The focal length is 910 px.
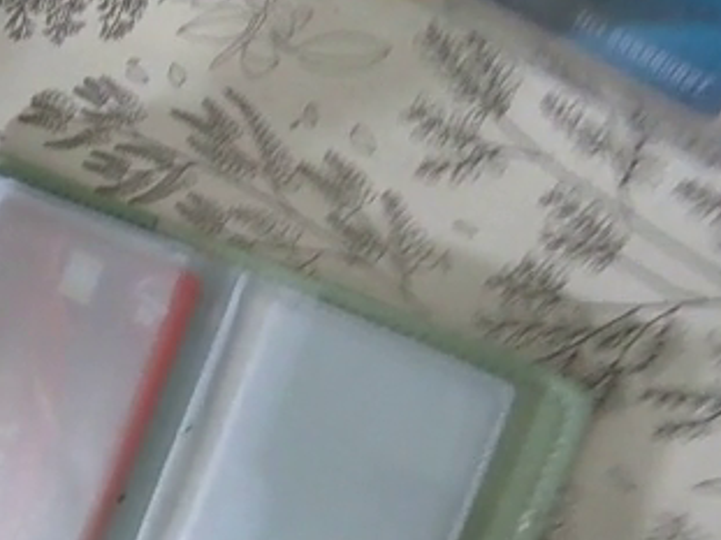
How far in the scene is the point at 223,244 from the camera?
0.205m

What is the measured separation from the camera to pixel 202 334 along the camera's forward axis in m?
0.195

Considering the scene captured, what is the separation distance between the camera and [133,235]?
0.199 metres

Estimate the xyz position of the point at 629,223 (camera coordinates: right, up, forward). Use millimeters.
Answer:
(53, 9, 190)

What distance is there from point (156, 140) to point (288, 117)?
32mm

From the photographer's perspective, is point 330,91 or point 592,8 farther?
point 330,91

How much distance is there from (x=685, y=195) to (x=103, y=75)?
13.2 centimetres

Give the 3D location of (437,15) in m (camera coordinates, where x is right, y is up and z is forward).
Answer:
(0.016, 0.055, 0.200)

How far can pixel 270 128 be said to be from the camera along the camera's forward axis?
0.673 feet

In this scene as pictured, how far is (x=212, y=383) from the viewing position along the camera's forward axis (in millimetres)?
194

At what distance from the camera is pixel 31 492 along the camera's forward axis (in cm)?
19.8

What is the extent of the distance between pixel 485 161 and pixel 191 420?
0.275ft

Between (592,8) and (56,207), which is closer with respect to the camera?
(592,8)

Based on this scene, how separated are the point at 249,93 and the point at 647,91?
0.084m

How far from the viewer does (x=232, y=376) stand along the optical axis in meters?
0.194

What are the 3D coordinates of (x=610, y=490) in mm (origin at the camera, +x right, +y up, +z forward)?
(48, -43, 187)

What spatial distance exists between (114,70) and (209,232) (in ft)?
0.156

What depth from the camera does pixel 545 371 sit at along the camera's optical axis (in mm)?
190

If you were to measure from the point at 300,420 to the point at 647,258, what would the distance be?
0.077m

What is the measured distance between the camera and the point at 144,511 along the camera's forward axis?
0.195 meters

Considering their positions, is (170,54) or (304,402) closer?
(304,402)
